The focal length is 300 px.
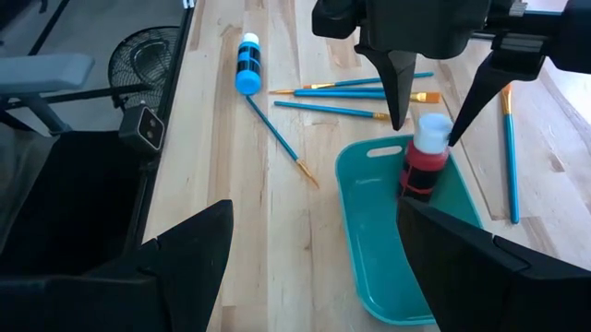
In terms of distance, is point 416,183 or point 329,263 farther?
point 329,263

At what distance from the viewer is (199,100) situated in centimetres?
42.6

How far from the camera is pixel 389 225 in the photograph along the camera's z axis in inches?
11.72

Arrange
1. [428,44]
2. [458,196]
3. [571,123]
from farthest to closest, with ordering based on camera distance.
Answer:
[571,123] > [458,196] > [428,44]

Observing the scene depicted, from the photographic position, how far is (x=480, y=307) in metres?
0.067

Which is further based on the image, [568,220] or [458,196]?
[568,220]

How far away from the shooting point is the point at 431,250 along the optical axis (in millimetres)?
85

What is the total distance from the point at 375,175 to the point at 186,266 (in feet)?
0.901

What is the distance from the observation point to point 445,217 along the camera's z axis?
87 millimetres

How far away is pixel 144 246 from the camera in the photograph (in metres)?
0.071

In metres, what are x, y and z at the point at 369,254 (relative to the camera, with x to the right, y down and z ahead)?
(0.072, 0.087, 0.285)

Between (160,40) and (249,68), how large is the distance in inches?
32.85

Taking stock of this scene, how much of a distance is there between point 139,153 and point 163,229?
0.103 meters

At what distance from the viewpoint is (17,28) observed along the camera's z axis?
2343 mm

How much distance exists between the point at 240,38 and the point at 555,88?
435mm

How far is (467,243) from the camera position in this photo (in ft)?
0.231

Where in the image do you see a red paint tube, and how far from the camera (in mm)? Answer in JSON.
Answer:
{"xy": [422, 171], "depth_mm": 246}

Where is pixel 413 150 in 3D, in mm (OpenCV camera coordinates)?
(97, -10, 244)
